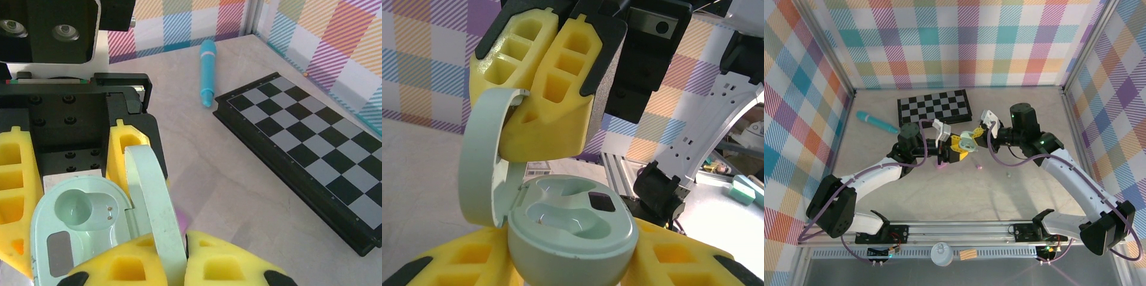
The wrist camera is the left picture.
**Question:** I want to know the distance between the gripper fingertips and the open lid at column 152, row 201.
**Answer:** About 2.8 cm.

